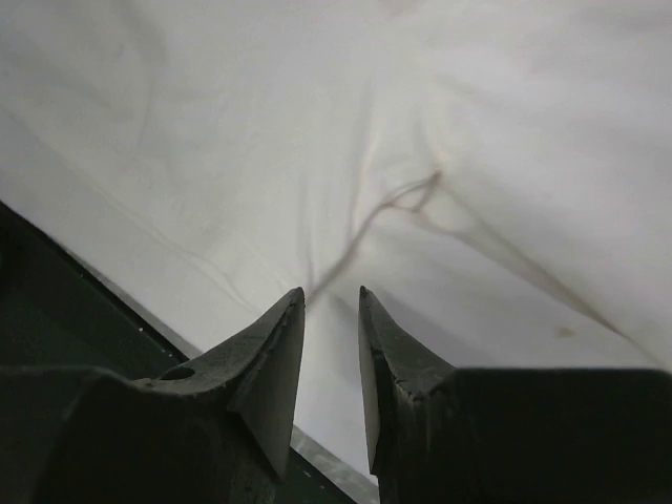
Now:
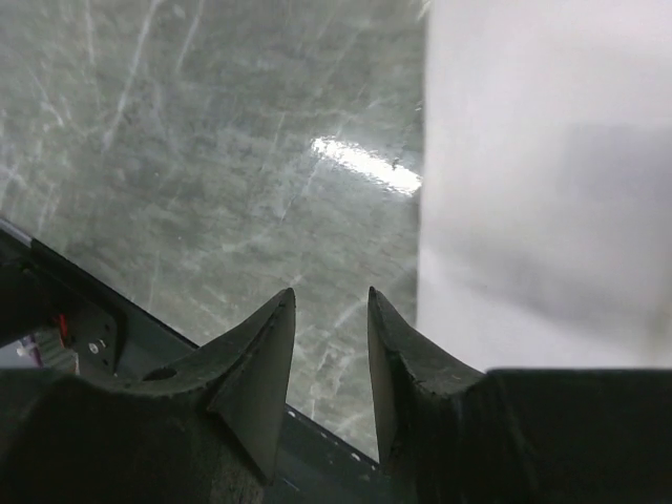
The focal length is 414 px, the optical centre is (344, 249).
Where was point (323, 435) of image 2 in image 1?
[308, 474]
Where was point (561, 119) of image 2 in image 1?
out of view
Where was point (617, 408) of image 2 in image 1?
on the gripper
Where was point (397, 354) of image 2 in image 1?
on the gripper
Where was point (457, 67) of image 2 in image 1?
out of view
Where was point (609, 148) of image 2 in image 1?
out of view
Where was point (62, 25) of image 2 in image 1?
out of view
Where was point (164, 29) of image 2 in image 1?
out of view
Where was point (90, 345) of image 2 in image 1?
out of view
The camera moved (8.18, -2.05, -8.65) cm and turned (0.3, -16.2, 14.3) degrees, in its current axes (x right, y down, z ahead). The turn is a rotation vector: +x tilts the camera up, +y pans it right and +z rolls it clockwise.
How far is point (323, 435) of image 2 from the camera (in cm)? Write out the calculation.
Match in image 1: (308, 474)
Lens distortion: small
Without the rotation = (308, 474) rotated by (-0.3, 16.2, -14.3) degrees = (485, 472)
Shift in x = 485 - 323 = 162 px
Pixels from centre = 485 - 344 = 141 px
Depth = (focal length * move right - pixels from centre * move ahead) / shift = (414 * 8.18 - 141 * (-8.65)) / 162 = (3386.52 - (-1219.65)) / 162 = 4606.17 / 162 = 28.4 cm
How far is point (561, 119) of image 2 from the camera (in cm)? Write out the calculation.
Match in image 1: out of view, so can't triangulate
Estimated depth ~ 16.7 cm
